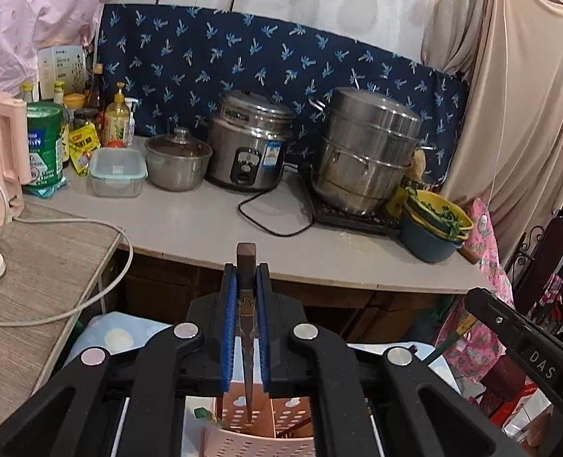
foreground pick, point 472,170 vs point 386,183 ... Point 386,183.
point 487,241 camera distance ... 971 millimetres.
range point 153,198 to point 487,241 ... 1154 millimetres.
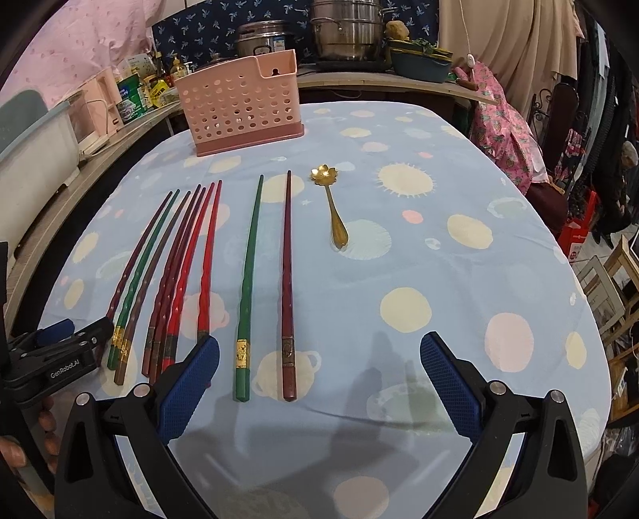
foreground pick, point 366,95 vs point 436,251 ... Point 436,251.
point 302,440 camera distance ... 114 millimetres.
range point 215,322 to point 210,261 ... 60 millimetres.
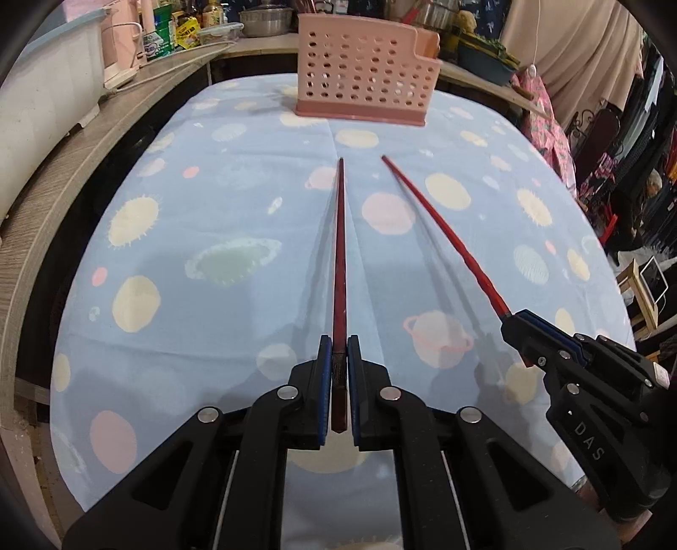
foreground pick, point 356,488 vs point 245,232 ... Point 356,488.
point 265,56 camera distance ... 482 millimetres.
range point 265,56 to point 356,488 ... 814 millimetres.
